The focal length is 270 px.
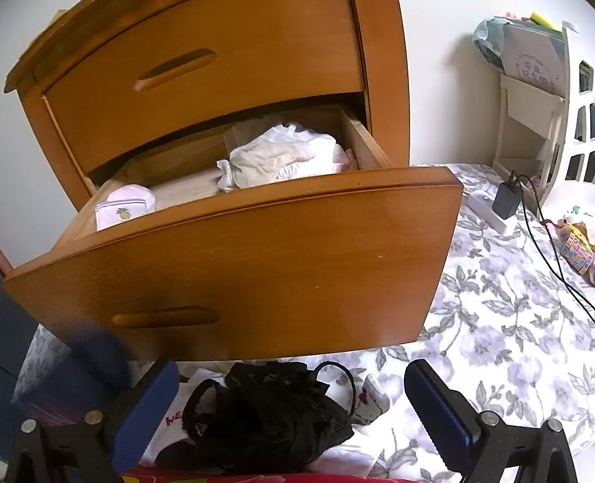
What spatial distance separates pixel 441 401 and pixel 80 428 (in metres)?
0.120

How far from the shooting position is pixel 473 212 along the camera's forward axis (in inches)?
18.80

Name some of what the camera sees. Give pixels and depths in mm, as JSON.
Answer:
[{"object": "drawer", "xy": [240, 269], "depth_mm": 141}, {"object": "dark underwear", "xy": [269, 417], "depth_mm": 169}]

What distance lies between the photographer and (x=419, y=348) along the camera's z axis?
305 mm

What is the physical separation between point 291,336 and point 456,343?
25.0 centimetres

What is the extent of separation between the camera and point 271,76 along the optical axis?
0.791 ft

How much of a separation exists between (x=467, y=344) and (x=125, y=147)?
0.509m

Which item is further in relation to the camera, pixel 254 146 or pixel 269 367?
pixel 254 146

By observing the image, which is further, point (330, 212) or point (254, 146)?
point (254, 146)

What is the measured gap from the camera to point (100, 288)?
0.488 feet

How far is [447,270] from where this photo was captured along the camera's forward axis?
0.386 metres

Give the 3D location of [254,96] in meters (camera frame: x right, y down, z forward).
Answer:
(-0.044, -0.154, 0.255)

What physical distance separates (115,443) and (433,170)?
0.163 metres

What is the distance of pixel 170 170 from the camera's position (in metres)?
0.409

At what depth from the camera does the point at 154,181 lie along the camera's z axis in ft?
1.367

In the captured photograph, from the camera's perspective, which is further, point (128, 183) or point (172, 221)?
point (128, 183)

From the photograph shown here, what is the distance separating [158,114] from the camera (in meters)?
0.256

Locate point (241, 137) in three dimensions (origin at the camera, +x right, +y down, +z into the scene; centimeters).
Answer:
(-8.0, -15.4, 37.0)
